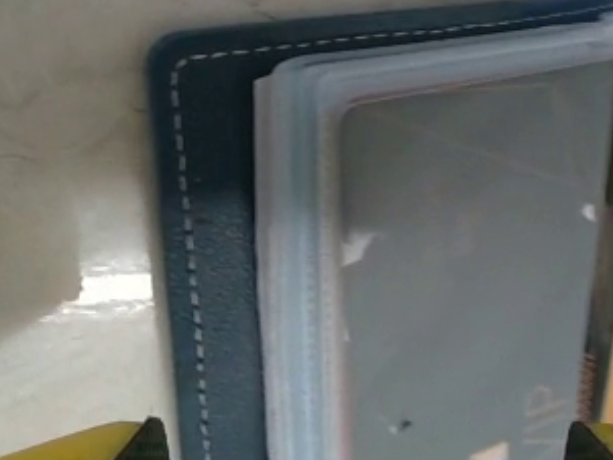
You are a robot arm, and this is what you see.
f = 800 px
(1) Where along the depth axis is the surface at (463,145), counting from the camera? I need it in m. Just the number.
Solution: 0.118
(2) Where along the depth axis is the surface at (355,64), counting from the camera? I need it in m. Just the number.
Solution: 0.108
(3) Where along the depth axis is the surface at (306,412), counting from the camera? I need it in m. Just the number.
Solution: 0.128
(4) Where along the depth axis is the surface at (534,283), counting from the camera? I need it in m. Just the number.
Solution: 0.135
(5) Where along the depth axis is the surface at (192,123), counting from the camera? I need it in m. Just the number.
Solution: 0.107
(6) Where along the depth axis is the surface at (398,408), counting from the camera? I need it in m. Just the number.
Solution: 0.134
